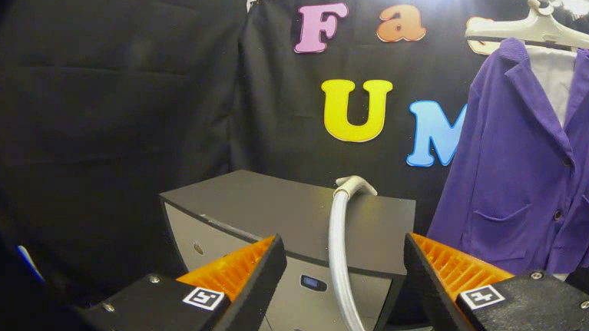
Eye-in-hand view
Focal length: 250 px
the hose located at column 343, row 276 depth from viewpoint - 29.0 centimeters.
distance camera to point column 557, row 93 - 26.3 centimeters.
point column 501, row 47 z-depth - 32.0 centimeters.
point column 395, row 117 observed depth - 96.4 centimeters.
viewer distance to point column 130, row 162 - 85.9 centimeters.
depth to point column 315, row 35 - 104.7 centimeters.
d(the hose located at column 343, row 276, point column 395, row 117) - 85.8 centimeters.
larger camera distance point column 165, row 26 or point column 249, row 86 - Point column 249, row 86.
